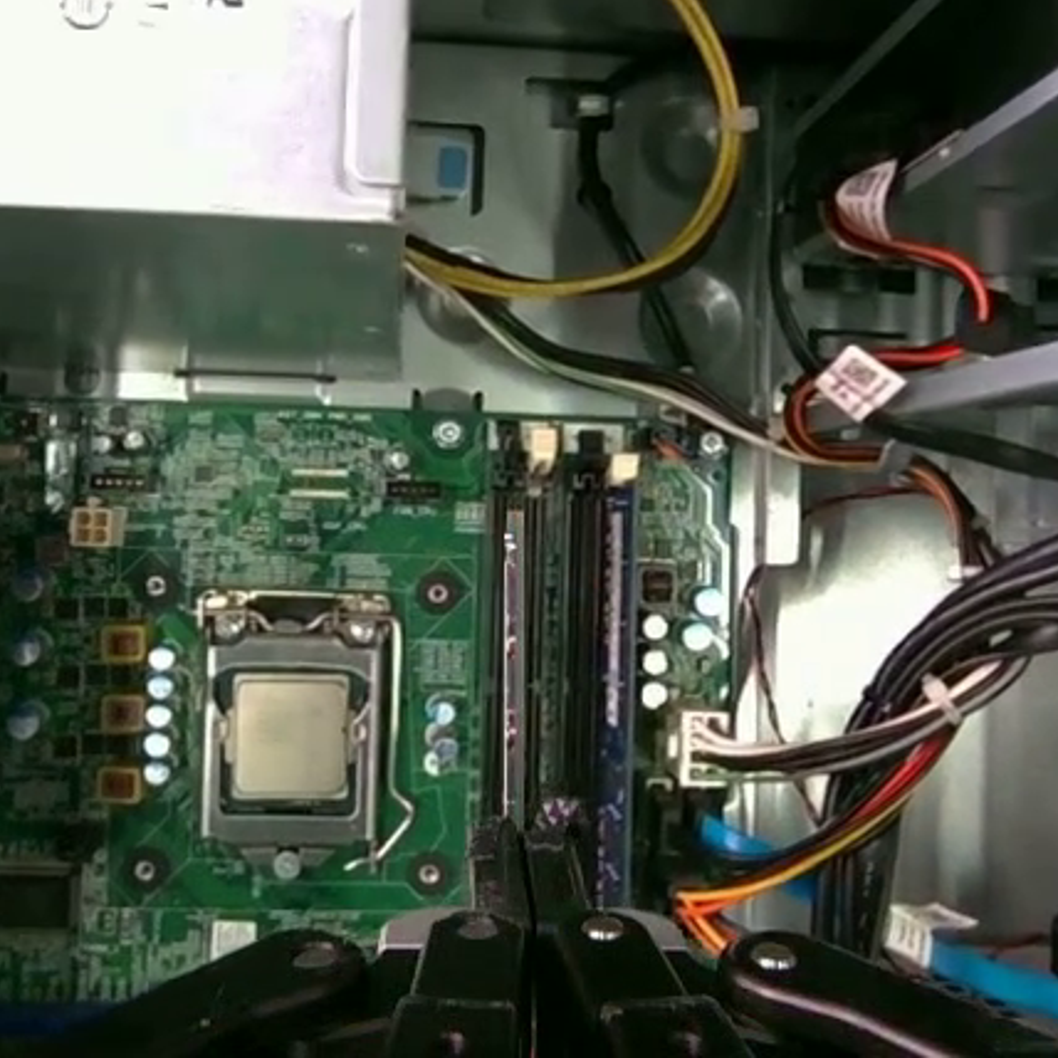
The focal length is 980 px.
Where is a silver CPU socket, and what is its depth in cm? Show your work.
Position in the image: (297, 661)
Edge pixels: (299, 592), (299, 849)
Size in the image = 849 − 592 = 257 px
True size ≈ 6.7 cm
Distance from the camera = focal length × true size ÷ size in the image = 980 × 6.7 ÷ 257 = 25.5 cm
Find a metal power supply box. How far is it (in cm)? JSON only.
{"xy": [28, 119], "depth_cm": 12.4}
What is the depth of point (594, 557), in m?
0.262
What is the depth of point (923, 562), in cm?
29.2
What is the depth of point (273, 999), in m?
0.094
